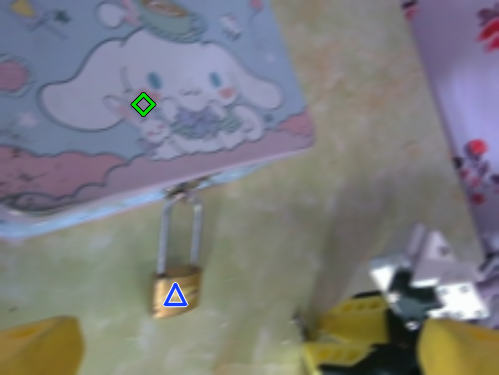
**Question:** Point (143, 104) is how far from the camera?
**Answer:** 0.143 m

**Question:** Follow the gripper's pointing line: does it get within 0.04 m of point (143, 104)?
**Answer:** no

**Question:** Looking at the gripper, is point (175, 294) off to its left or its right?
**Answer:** left

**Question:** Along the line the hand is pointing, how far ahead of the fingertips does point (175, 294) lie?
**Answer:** 0.075 m

